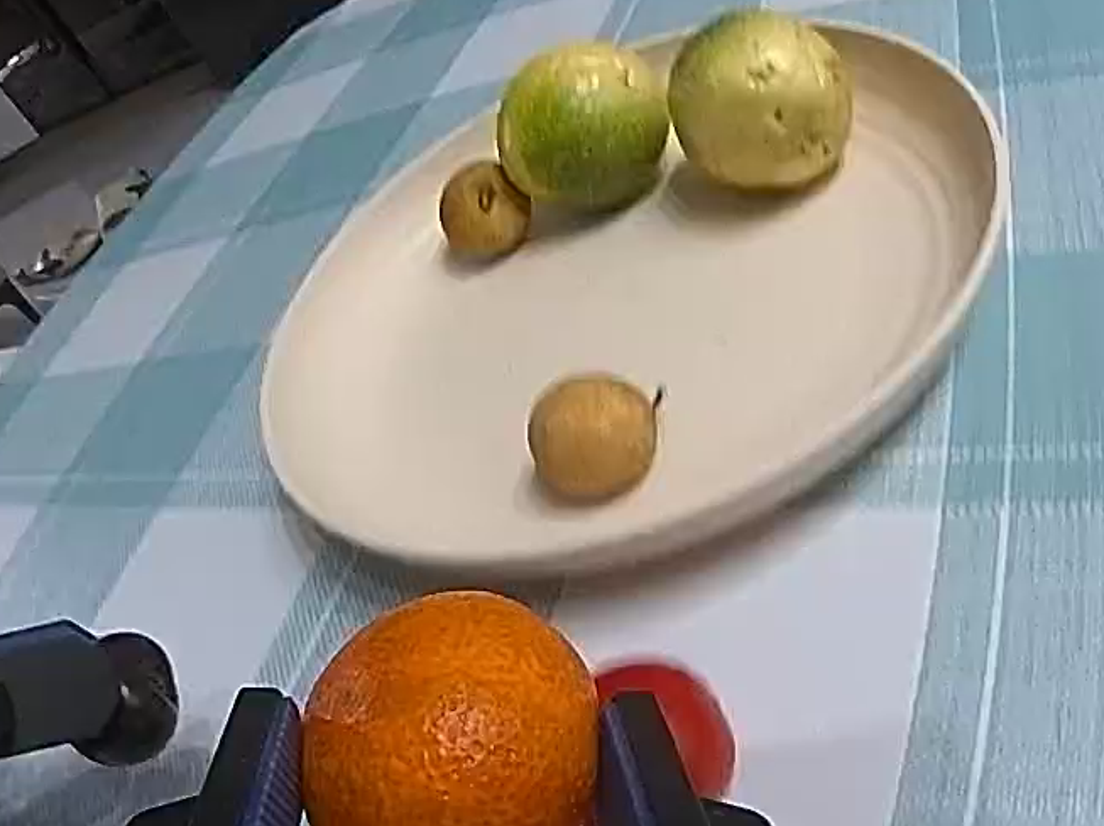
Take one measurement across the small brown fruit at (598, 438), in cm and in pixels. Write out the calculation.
Physical size ~ 2.6 cm
Edge pixels: (528, 438), (656, 438)
Size in the image = 656 - 528 = 128 px
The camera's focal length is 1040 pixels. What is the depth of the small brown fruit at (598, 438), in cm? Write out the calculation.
Distance = focal length * physical size / size in the image = 1040 * 2.6 / 128 = 21.1 cm
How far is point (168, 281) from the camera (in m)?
0.440
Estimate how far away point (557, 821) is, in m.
0.115
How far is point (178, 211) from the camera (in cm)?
49.1
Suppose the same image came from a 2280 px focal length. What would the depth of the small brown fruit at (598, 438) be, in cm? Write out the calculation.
Distance = focal length * physical size / size in the image = 2280 * 2.6 / 128 = 46.3 cm
